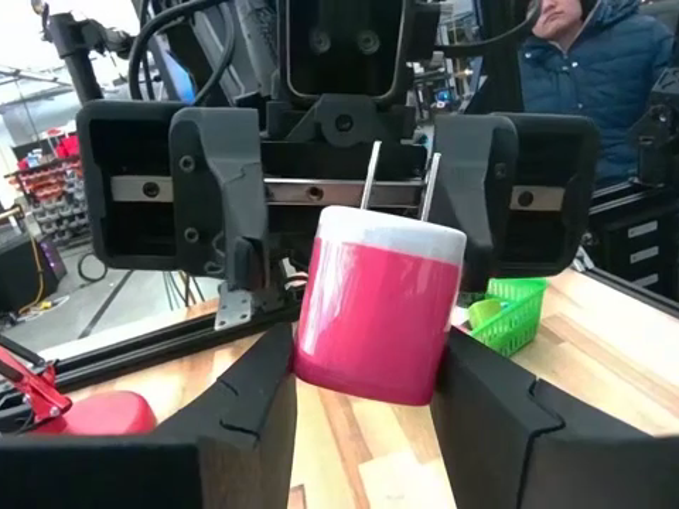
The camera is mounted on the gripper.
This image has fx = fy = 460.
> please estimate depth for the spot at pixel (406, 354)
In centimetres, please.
8.3
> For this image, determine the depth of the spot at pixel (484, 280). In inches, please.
4.0
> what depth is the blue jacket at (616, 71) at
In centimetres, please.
122.5
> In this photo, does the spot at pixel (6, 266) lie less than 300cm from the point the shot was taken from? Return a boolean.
false
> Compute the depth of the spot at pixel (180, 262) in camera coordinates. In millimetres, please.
161
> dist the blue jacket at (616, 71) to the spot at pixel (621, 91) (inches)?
2.2
